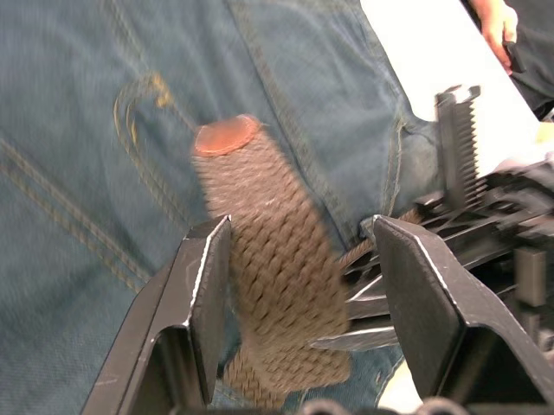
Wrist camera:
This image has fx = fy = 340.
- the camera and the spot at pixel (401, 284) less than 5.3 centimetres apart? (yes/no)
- no
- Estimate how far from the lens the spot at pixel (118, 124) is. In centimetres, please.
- roughly 16.4 centimetres
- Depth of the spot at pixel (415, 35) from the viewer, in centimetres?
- roughly 39.2 centimetres
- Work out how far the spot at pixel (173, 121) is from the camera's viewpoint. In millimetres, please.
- roughly 180 millimetres
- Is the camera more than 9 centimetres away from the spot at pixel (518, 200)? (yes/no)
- yes
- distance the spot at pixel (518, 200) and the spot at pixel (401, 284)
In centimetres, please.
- roughly 8.8 centimetres
